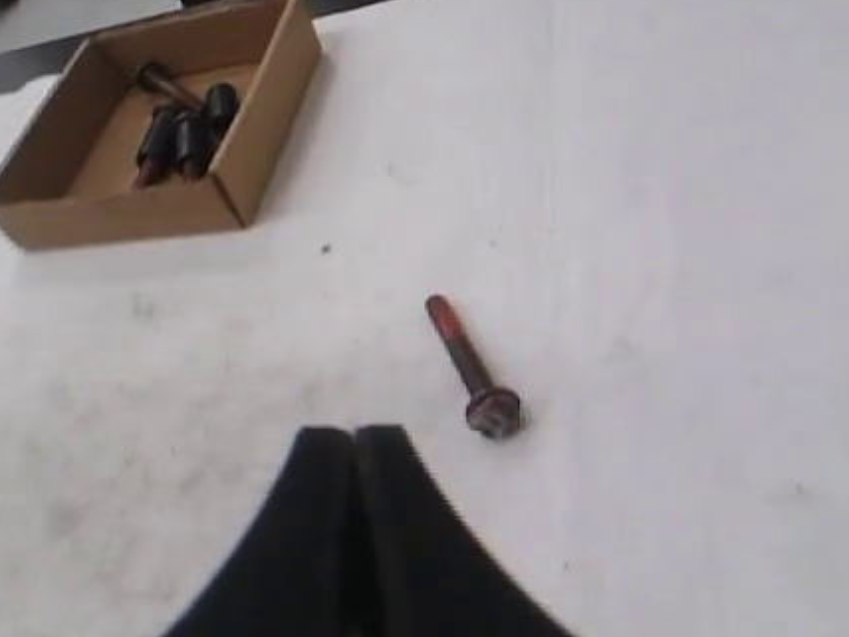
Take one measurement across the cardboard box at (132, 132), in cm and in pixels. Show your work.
Real size ≈ 16.9 cm
Endpoints: (9, 154), (300, 104)
Apparent size = √((300 − 9)² + (154 − 104)²) = 295 px
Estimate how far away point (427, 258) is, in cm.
40.6
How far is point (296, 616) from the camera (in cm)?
7.6
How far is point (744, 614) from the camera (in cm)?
26.9
